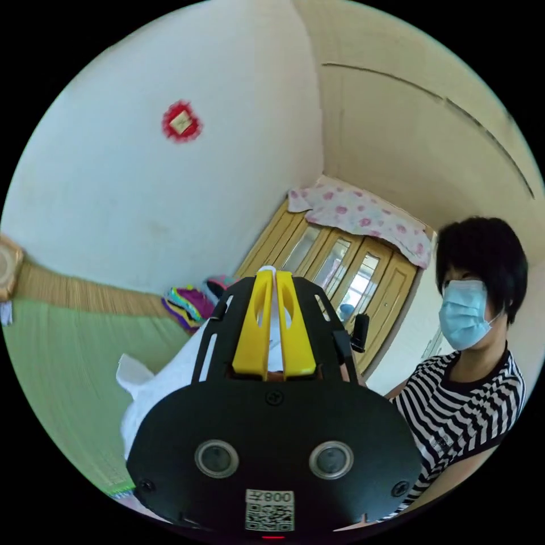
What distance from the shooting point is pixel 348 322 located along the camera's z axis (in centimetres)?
145.2
